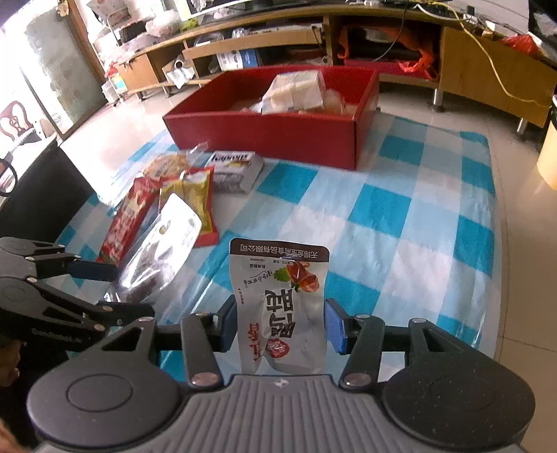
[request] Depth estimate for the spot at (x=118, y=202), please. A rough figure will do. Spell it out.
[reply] thirty-four centimetres
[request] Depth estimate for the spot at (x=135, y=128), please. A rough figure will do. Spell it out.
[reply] one hundred twenty-two centimetres
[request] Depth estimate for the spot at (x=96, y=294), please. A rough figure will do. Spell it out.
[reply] twenty-six centimetres
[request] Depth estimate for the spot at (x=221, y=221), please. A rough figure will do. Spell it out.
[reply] twenty-eight centimetres
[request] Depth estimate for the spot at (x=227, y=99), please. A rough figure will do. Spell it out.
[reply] forty-three centimetres
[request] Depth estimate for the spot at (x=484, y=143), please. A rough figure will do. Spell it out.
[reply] twenty-eight centimetres
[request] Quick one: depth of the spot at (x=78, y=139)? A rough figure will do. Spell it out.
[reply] one hundred fifty-nine centimetres
